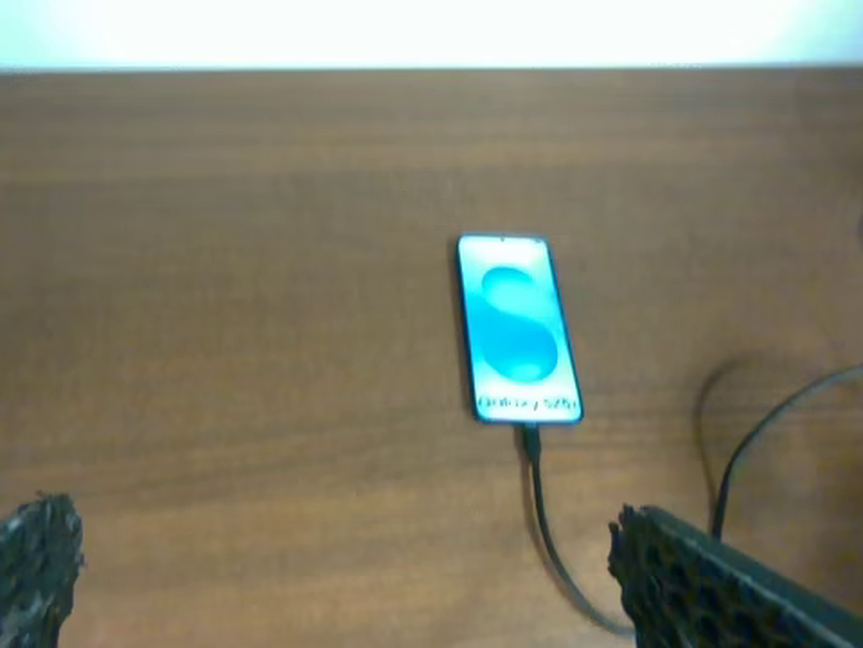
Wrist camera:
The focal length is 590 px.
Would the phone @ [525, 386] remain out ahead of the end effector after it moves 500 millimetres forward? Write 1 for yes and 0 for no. 0
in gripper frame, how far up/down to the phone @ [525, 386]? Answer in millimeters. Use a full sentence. For the arm to point straight at the phone @ [525, 386], its up/down shift in the gripper's own frame is 143 millimetres down.
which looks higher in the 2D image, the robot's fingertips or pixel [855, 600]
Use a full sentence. The robot's fingertips are higher in the 2D image.
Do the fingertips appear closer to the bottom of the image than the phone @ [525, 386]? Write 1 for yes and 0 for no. 1.
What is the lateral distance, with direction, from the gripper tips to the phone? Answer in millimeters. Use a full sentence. With respect to the gripper tips, the lateral displacement of the phone is 116 millimetres right.
